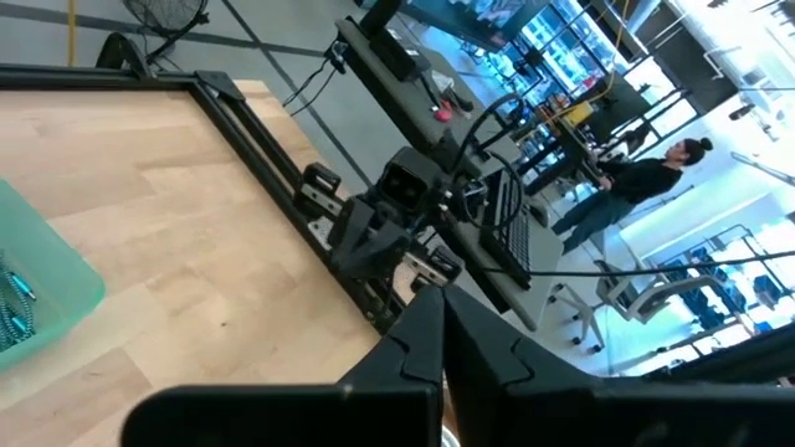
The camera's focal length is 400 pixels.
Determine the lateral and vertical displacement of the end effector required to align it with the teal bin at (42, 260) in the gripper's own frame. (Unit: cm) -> Move the gripper 31 centimetres left and 8 centimetres down.
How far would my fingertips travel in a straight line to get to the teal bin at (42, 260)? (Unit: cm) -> 38 centimetres, roughly.
